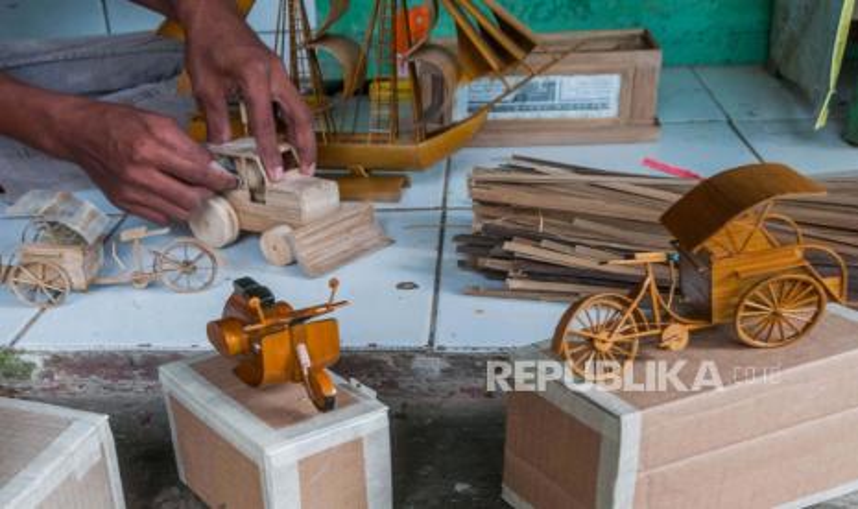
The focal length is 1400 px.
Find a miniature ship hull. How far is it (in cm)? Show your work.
Location: (399, 150)
Edges: (318, 161), (482, 126)
Size in pixels = √((482 − 318)² + (161 − 126)²) = 168 px
Physical size ≈ 16.0 cm
Distance = focal length × physical size ÷ size in pixels = 1400 × 16.0 ÷ 168 = 133.3 cm
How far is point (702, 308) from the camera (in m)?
0.978
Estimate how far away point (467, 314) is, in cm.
116.1
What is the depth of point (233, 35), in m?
1.262
